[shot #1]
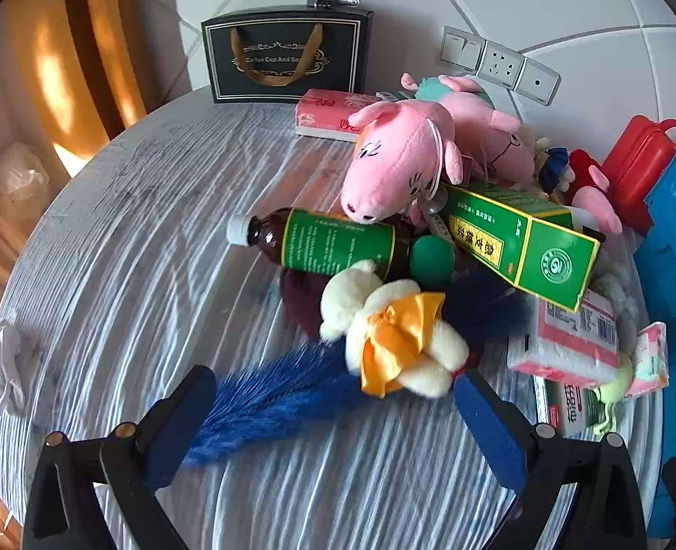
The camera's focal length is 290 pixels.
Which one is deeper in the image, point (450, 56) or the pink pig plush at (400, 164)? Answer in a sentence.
Checking the pink pig plush at (400, 164) against point (450, 56), the farther from the camera turns out to be point (450, 56).
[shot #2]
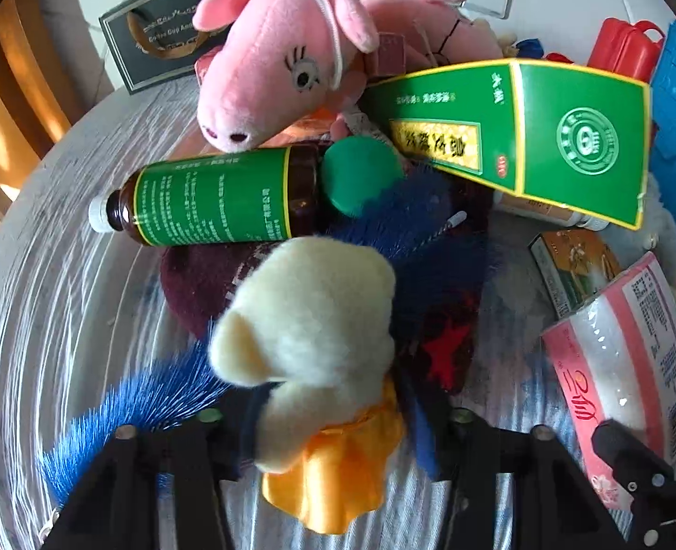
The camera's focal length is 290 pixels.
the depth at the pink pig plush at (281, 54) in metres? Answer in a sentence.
From the viewpoint of this photo, the pink pig plush at (281, 54) is 0.095 m away.
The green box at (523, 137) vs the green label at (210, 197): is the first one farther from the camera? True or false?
False.
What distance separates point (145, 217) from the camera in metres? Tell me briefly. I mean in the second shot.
Point (145, 217) sits 0.124 m from the camera.
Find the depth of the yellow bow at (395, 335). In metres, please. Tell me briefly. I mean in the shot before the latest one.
The yellow bow at (395, 335) sits 0.164 m from the camera.
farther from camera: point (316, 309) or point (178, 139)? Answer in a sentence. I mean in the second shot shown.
Given point (316, 309) and point (178, 139), the farther one from the lens is point (178, 139).
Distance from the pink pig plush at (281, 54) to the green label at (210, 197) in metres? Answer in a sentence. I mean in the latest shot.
The actual distance between the green label at (210, 197) and the pink pig plush at (281, 54) is close to 0.072 m.
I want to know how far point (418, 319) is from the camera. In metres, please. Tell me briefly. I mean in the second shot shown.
The distance between the lens and point (418, 319) is 0.124 m.
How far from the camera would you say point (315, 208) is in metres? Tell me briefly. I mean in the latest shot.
The camera sees point (315, 208) at a depth of 0.131 m.
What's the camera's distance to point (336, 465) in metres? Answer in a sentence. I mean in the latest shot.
By my estimate, point (336, 465) is 0.077 m from the camera.
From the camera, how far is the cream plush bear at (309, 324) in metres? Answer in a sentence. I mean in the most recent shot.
Looking through the camera, the cream plush bear at (309, 324) is about 0.072 m away.
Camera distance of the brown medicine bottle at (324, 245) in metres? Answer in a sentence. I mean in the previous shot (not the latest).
The brown medicine bottle at (324, 245) sits 0.217 m from the camera.
